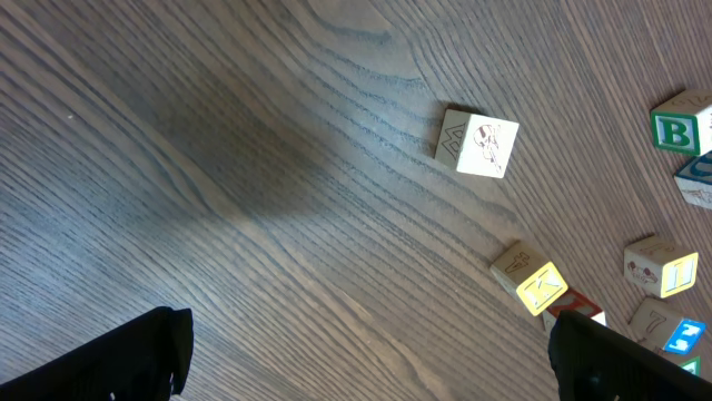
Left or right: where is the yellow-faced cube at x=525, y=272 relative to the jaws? right
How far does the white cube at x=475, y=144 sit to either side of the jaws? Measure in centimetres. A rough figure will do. right by 6 centimetres
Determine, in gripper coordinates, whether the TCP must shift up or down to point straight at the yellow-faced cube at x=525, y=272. down
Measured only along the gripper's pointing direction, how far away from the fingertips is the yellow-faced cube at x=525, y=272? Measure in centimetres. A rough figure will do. 11 centimetres
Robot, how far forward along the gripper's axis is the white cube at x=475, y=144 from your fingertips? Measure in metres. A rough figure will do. 0.11 metres
